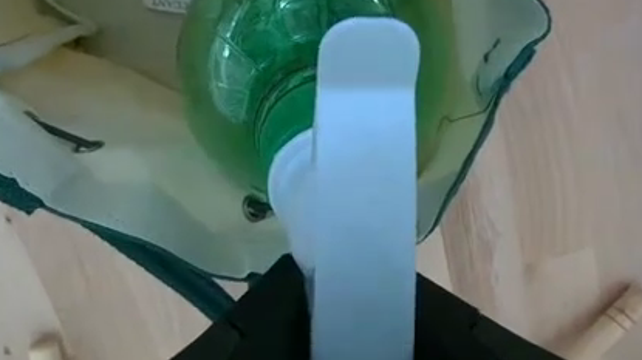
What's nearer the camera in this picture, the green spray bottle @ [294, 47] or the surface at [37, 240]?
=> green spray bottle @ [294, 47]
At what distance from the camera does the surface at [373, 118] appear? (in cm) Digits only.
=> 7.4
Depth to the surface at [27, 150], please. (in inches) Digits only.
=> 5.0
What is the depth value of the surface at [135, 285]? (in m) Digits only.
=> 0.288
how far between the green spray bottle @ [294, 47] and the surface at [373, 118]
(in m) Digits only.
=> 0.077
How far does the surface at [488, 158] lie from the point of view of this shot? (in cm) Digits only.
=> 29.9
